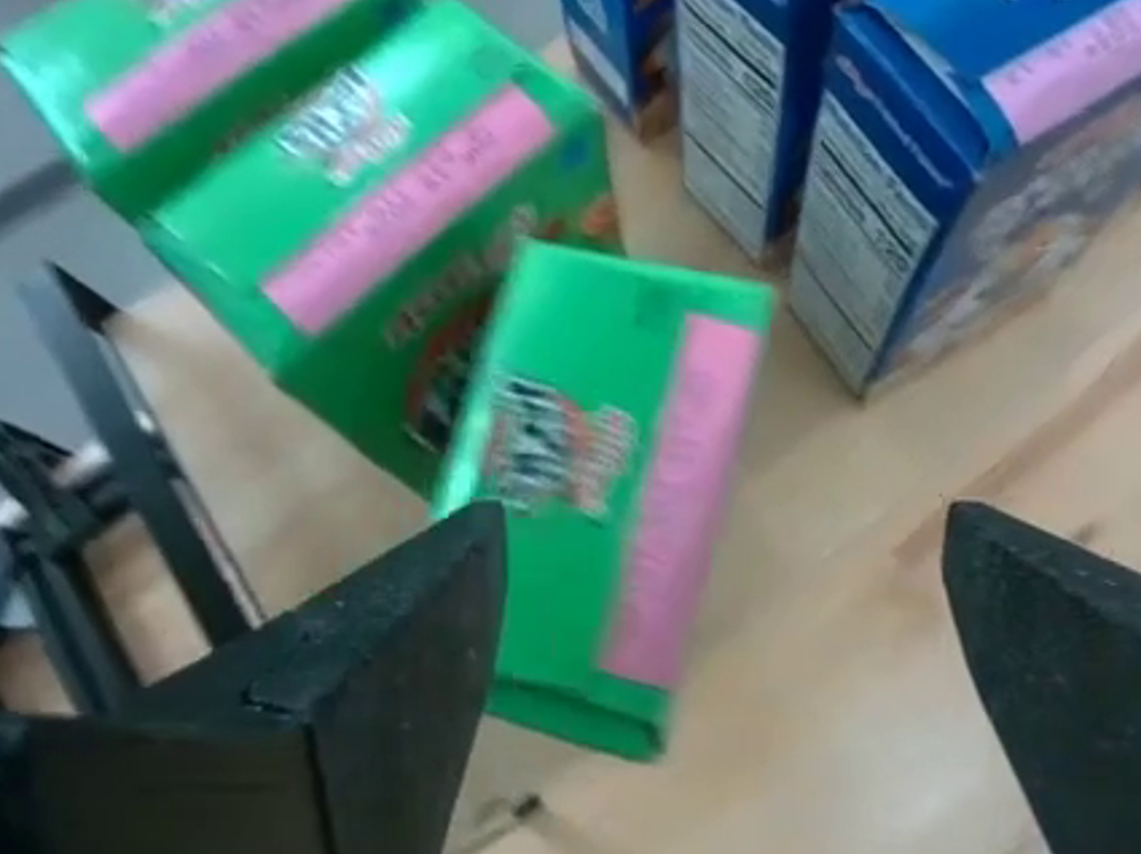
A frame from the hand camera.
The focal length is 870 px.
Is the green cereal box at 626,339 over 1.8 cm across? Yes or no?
Yes.
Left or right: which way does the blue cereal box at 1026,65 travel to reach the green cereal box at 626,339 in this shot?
Left.
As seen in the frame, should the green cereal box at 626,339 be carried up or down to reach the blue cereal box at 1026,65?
Up.
